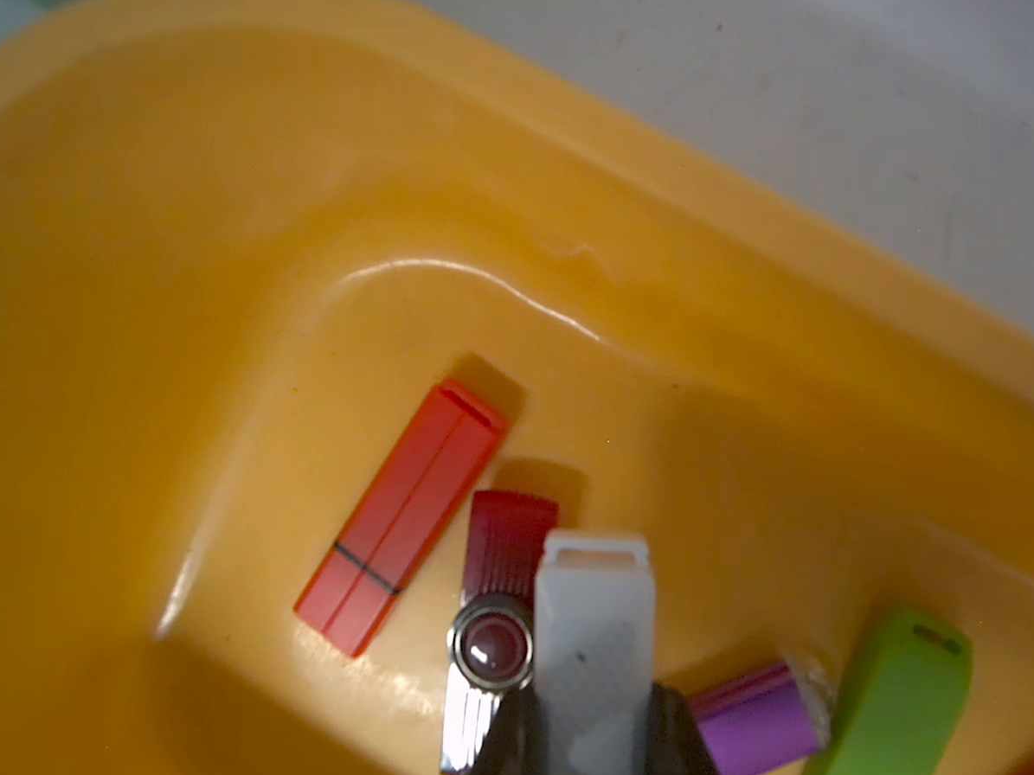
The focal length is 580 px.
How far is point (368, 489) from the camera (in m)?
0.12
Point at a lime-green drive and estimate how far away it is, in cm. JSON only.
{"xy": [876, 746], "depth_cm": 11.3}
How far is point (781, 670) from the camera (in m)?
0.12
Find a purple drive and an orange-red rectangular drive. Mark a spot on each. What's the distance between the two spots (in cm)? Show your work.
Purple drive: pixel (761, 727), depth ≈ 11.7 cm
Orange-red rectangular drive: pixel (405, 516), depth ≈ 11.8 cm
Offset across the image ≈ 8.2 cm
Depth offset = 11.8 - 11.7 = 0.1 cm
Total distance = √(offset across the image² + depth offset²) = √(8.2² + 0.1²) = 8.2 cm
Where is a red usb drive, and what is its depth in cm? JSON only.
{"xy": [509, 556], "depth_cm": 11.6}
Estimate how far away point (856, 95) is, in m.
0.12
